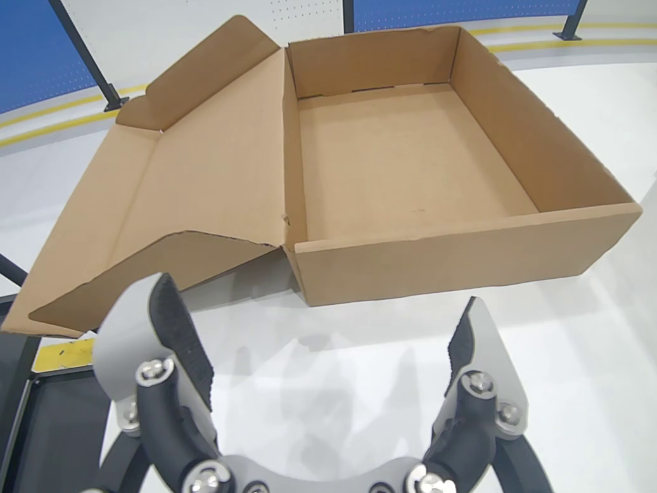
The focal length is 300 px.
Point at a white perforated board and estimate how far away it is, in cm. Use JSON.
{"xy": [139, 9], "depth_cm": 130.1}
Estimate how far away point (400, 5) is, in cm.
151.5
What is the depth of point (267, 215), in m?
0.199
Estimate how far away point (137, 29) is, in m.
1.362
